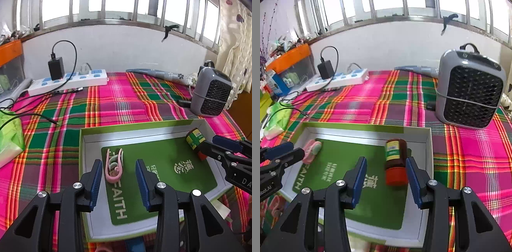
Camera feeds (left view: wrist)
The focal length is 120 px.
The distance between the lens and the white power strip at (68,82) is 30 cm.
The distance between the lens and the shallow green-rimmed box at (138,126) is 18 cm.
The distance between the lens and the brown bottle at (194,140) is 18 cm.
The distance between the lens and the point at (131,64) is 52 cm.
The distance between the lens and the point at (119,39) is 43 cm.
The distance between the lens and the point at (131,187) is 14 cm.
